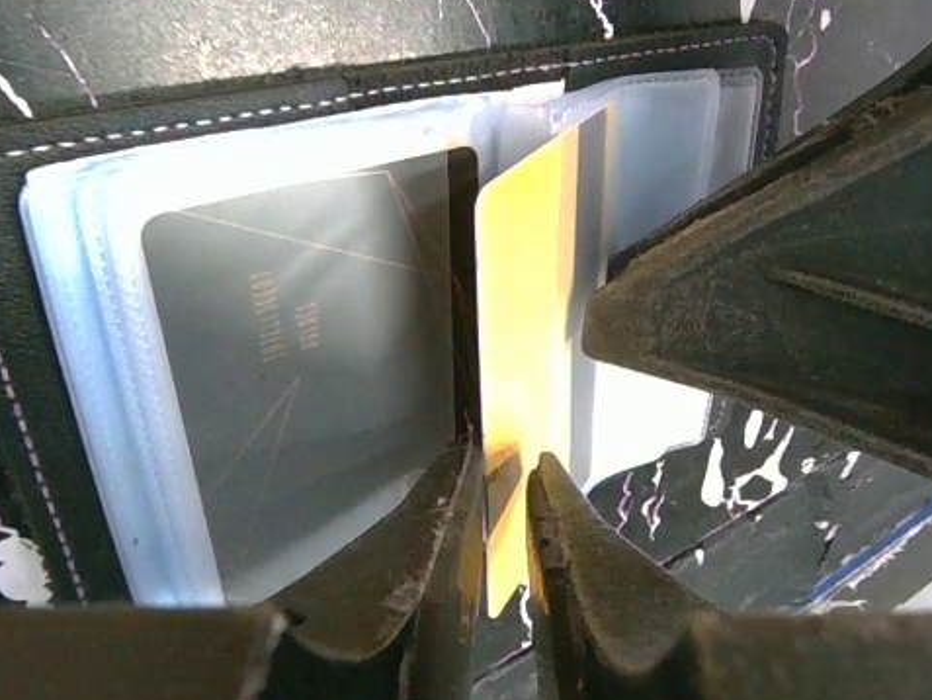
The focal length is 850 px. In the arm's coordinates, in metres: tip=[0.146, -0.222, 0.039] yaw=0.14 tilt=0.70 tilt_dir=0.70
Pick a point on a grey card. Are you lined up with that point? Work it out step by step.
Grey card: pixel (288, 370)
Where the gripper would land if lowered straight down: (458, 422)
Gap right in the image: about -0.031 m
Gap up in the image: about 0.023 m
Image right, in the arm's axes = (cos(yaw), sin(yaw)) = (cos(0.14), sin(0.14)) = (0.990, 0.140)
Image up, in the arm's axes = (-sin(yaw), cos(yaw)) = (-0.140, 0.990)
Move = gap right * image right + gap up * image up = -0.031 * (0.990, 0.140) + 0.023 * (-0.140, 0.990) = (-0.034, 0.018) m
Target = tip + move = (0.146, -0.222) + (-0.034, 0.018) = (0.112, -0.204) m
Distance to move = sqrt((-0.034)^2 + 0.018^2) = 0.038 m
Lined up (within 0.02 m)? 0.038 >= 0.02, so no
